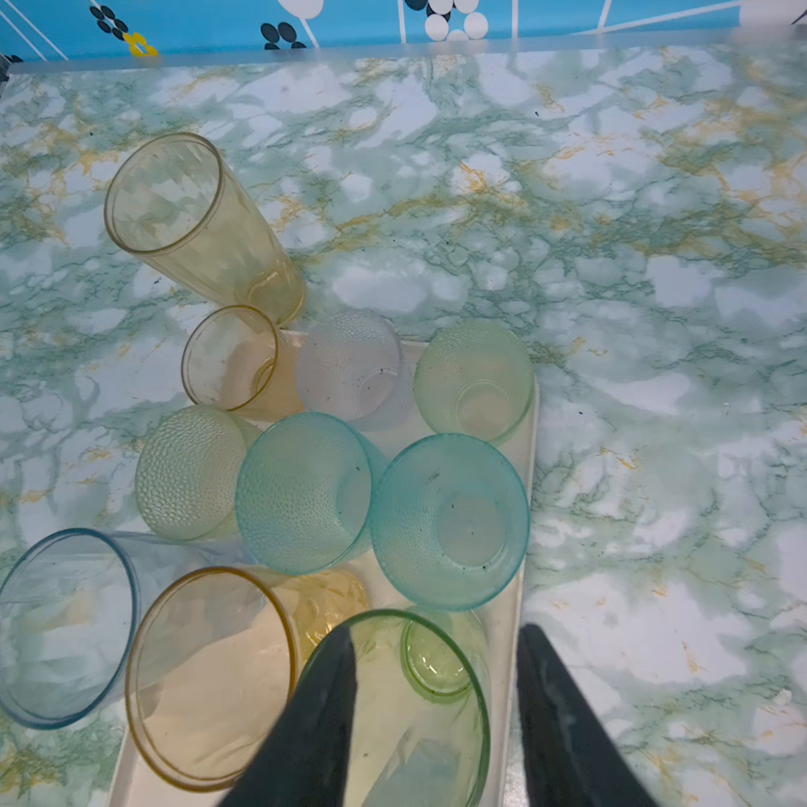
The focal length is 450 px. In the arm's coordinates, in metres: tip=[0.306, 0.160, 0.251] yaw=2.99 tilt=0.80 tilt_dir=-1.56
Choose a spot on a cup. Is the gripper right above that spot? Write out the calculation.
Cup: pixel (310, 472)
Spot straight below the gripper: (473, 593)
Offset right in the image ≈ -0.085 m
Offset up in the image ≈ 0.056 m
Image right, in the arm's axes = (cos(yaw), sin(yaw)) = (cos(2.99), sin(2.99)) = (-0.989, 0.151)
Image up, in the arm's axes = (-sin(yaw), cos(yaw)) = (-0.151, -0.989)
Move = offset right * image right + offset up * image up = -0.085 * (-0.989, 0.151) + 0.056 * (-0.151, -0.989) = (0.076, -0.068) m
Goal = tip + move = (0.306, 0.160) + (0.076, -0.068) = (0.382, 0.092) m
Length of the move = sqrt(0.076^2 + (-0.068)^2) = 0.102 m
Lined up (within 0.02 m)? 0.102 >= 0.02, so no
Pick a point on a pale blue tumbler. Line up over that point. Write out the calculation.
Pale blue tumbler: pixel (448, 514)
Spot straight below the gripper: (473, 593)
Offset right in the image ≈ -0.010 m
Offset up in the image ≈ 0.034 m
Image right, in the arm's axes = (cos(yaw), sin(yaw)) = (cos(2.99), sin(2.99)) = (-0.989, 0.151)
Image up, in the arm's axes = (-sin(yaw), cos(yaw)) = (-0.151, -0.989)
Move = offset right * image right + offset up * image up = -0.010 * (-0.989, 0.151) + 0.034 * (-0.151, -0.989) = (0.005, -0.035) m
Goal = tip + move = (0.306, 0.160) + (0.005, -0.035) = (0.311, 0.125) m
Length of the move = sqrt(0.005^2 + (-0.035)^2) = 0.035 m
Lined up before moving (within 0.02 m)? 0.035 >= 0.02, so no
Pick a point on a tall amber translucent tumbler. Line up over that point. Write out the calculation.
Tall amber translucent tumbler: pixel (184, 208)
Spot straight below the gripper: (473, 593)
Offset right in the image ≈ -0.202 m
Offset up in the image ≈ 0.240 m
Image right, in the arm's axes = (cos(yaw), sin(yaw)) = (cos(2.99), sin(2.99)) = (-0.989, 0.151)
Image up, in the arm's axes = (-sin(yaw), cos(yaw)) = (-0.151, -0.989)
Move = offset right * image right + offset up * image up = -0.202 * (-0.989, 0.151) + 0.240 * (-0.151, -0.989) = (0.164, -0.268) m
Goal = tip + move = (0.306, 0.160) + (0.164, -0.268) = (0.470, -0.108) m
Length of the move = sqrt(0.164^2 + (-0.268)^2) = 0.314 m
Lined up before moving (within 0.02 m)? 0.314 >= 0.02, so no
